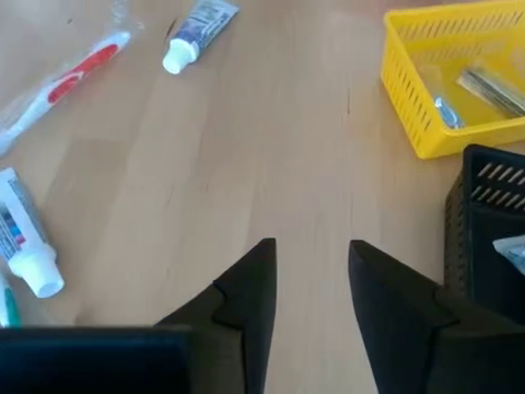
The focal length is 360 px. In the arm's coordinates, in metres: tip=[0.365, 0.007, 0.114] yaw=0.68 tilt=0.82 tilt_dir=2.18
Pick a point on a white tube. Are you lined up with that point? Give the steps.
White tube: pixel (195, 25)
Spot straight below the gripper: (285, 315)
Offset right in the image ~ -0.078 m
Offset up in the image ~ 0.231 m
Image right, in the arm's axes = (cos(yaw), sin(yaw)) = (cos(0.68), sin(0.68)) = (0.778, 0.629)
Image up, in the arm's axes = (-sin(yaw), cos(yaw)) = (-0.629, 0.778)
Move = offset right * image right + offset up * image up = -0.078 * (0.778, 0.629) + 0.231 * (-0.629, 0.778) = (-0.206, 0.131) m
Goal = tip + move = (0.365, 0.007) + (-0.206, 0.131) = (0.159, 0.138) m
Distance to move = sqrt((-0.206)**2 + 0.131**2) = 0.244 m
Lined up (within 0.02 m)? 0.244 >= 0.02, so no
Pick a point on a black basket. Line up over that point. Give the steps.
Black basket: pixel (516, 192)
Spot straight below the gripper: (285, 315)
Offset right in the image ~ 0.161 m
Offset up in the image ~ 0.080 m
Image right, in the arm's axes = (cos(yaw), sin(yaw)) = (cos(0.68), sin(0.68)) = (0.778, 0.629)
Image up, in the arm's axes = (-sin(yaw), cos(yaw)) = (-0.629, 0.778)
Move = offset right * image right + offset up * image up = 0.161 * (0.778, 0.629) + 0.080 * (-0.629, 0.778) = (0.075, 0.164) m
Goal = tip + move = (0.365, 0.007) + (0.075, 0.164) = (0.440, 0.171) m
Distance to move = sqrt(0.075**2 + 0.164**2) = 0.180 m
Lined up already (within 0.02 m)? 0.180 >= 0.02, so no
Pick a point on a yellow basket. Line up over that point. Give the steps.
Yellow basket: pixel (516, 33)
Spot straight below the gripper: (285, 315)
Offset right in the image ~ 0.202 m
Offset up in the image ~ 0.232 m
Image right, in the arm's axes = (cos(yaw), sin(yaw)) = (cos(0.68), sin(0.68)) = (0.778, 0.629)
Image up, in the arm's axes = (-sin(yaw), cos(yaw)) = (-0.629, 0.778)
Move = offset right * image right + offset up * image up = 0.202 * (0.778, 0.629) + 0.232 * (-0.629, 0.778) = (0.011, 0.308) m
Goal = tip + move = (0.365, 0.007) + (0.011, 0.308) = (0.376, 0.315) m
Distance to move = sqrt(0.011**2 + 0.308**2) = 0.308 m
Lined up already (within 0.02 m)? 0.308 >= 0.02, so no
